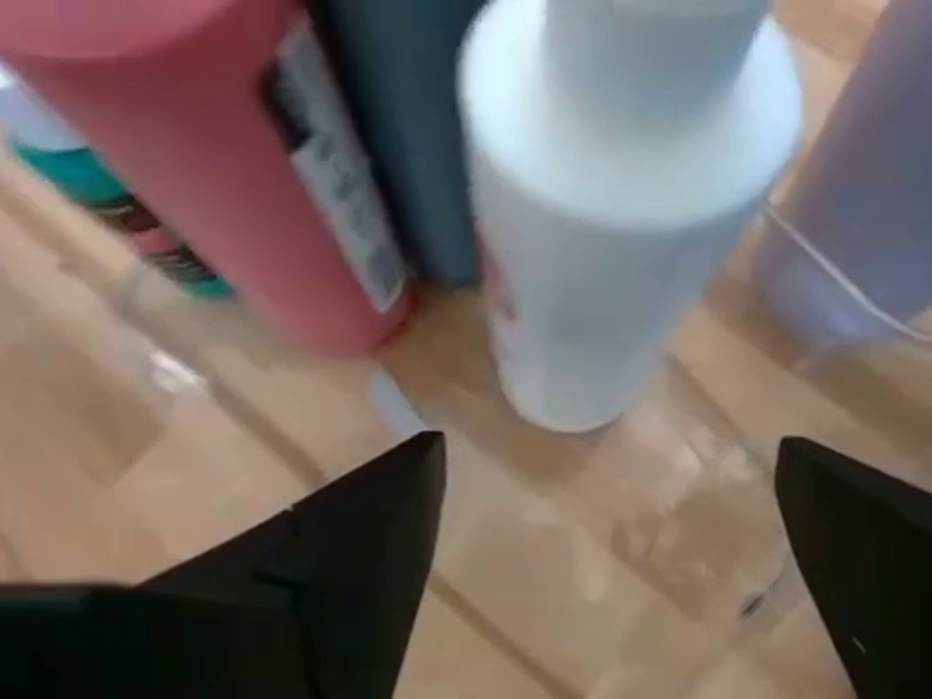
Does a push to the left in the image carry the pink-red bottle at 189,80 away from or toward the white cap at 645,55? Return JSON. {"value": "away from"}
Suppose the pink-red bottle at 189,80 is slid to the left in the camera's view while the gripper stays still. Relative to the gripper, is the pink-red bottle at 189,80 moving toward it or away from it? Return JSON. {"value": "away from it"}
